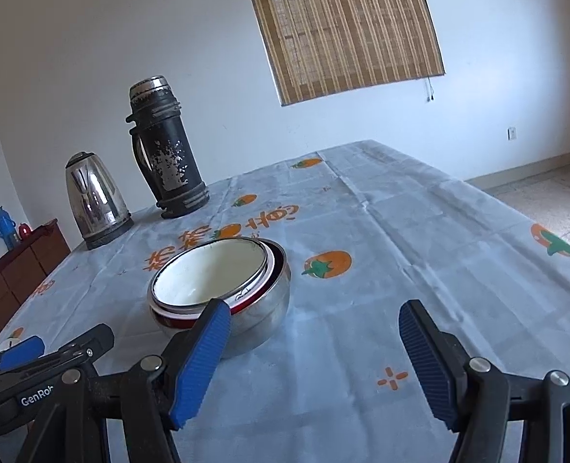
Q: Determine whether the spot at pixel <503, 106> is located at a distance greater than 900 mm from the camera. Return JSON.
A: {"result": true}
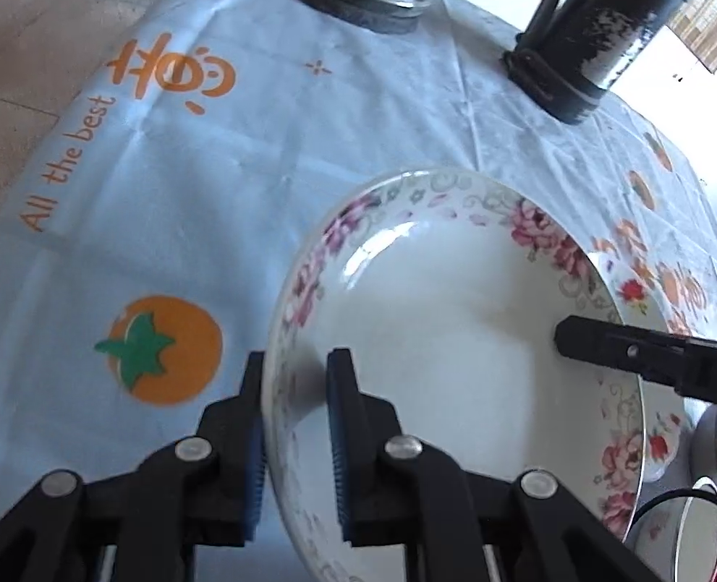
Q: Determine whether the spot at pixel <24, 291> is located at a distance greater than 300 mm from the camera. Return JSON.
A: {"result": false}
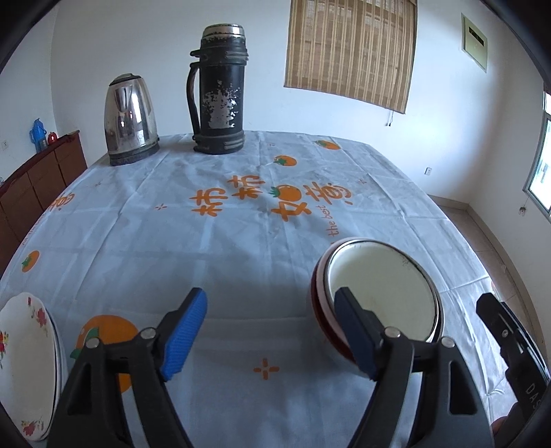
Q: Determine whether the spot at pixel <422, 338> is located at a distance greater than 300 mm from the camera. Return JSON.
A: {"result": false}
